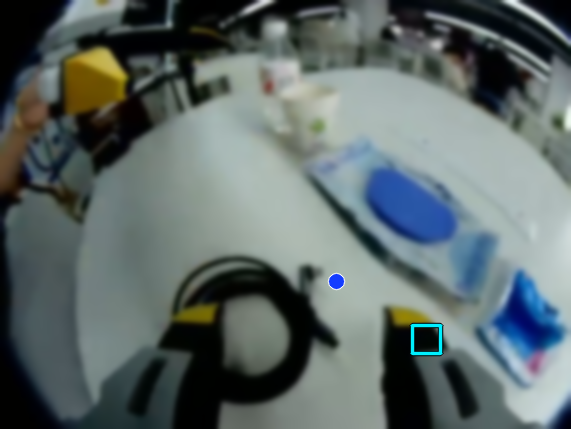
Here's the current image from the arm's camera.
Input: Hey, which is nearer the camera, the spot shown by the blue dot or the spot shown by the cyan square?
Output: the spot shown by the cyan square
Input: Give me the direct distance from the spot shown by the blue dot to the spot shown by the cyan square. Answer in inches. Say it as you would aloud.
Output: four inches
